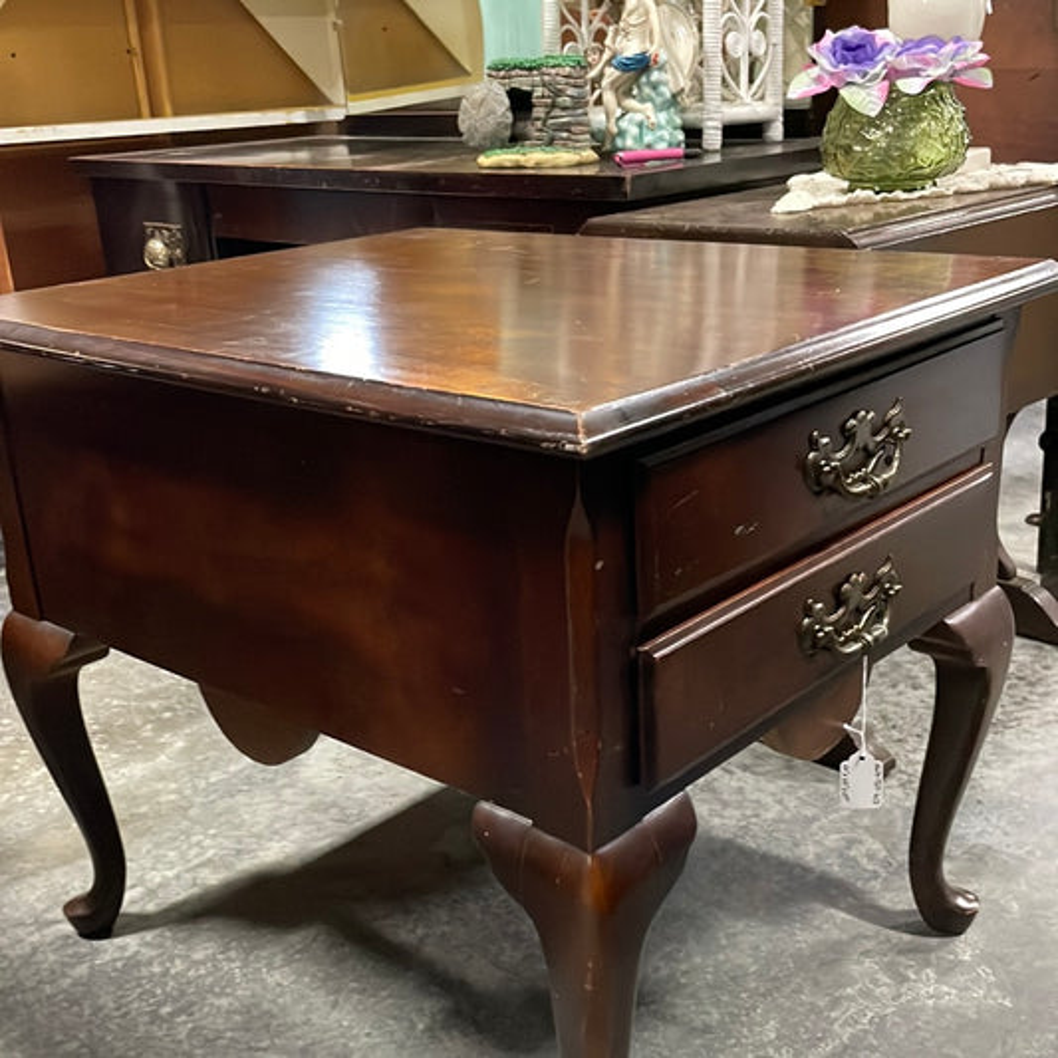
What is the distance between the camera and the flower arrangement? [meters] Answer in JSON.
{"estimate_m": 2.20}
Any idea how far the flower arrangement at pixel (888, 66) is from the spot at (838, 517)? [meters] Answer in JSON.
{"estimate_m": 0.74}
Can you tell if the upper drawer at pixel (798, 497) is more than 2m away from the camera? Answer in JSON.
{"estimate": false}
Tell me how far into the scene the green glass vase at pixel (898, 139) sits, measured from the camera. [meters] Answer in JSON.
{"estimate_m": 2.22}
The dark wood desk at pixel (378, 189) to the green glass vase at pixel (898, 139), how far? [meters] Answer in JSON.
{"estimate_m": 0.68}
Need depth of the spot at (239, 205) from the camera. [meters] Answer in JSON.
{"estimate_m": 2.81}
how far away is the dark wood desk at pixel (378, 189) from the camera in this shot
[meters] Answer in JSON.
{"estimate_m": 2.58}
